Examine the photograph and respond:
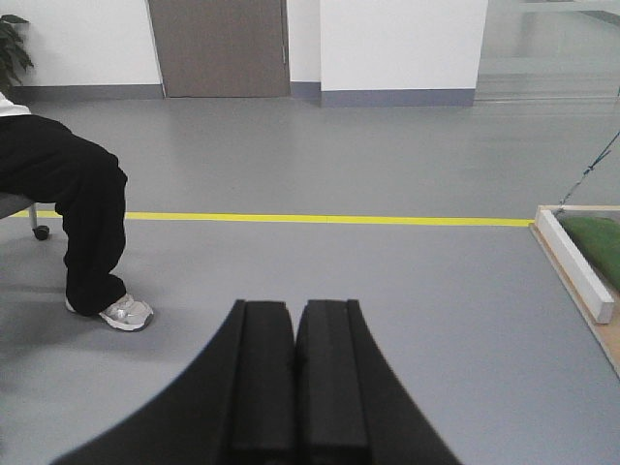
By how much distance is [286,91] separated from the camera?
3.35 metres

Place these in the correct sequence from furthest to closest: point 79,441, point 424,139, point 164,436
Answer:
point 424,139 → point 79,441 → point 164,436

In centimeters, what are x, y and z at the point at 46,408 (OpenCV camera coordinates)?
(-61.7, 48.7, 118.0)

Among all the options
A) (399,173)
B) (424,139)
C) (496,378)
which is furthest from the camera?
(424,139)

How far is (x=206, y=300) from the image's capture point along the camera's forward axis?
1497 mm

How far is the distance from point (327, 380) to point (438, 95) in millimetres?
3119

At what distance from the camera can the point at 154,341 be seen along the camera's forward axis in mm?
1357

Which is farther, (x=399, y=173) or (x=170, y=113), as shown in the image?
(x=170, y=113)

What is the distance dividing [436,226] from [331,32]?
1616 millimetres

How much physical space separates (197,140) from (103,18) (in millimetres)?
1308

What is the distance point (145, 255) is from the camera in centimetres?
173.8

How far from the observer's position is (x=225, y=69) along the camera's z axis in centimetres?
333.9

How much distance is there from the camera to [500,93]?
3.06 metres

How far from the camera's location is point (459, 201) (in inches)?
77.25

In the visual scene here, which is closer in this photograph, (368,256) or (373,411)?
(373,411)

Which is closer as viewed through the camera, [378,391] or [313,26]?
[378,391]

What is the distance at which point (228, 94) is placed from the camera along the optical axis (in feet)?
11.23

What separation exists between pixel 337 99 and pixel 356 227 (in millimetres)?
1488

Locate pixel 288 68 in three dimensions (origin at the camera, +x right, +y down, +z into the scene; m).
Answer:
(-0.076, -0.967, 3.274)

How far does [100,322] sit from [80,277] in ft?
0.63

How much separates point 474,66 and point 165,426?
3.14 meters

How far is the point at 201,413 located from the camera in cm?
8.3

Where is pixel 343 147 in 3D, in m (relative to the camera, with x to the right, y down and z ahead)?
(0.232, -0.327, 2.515)
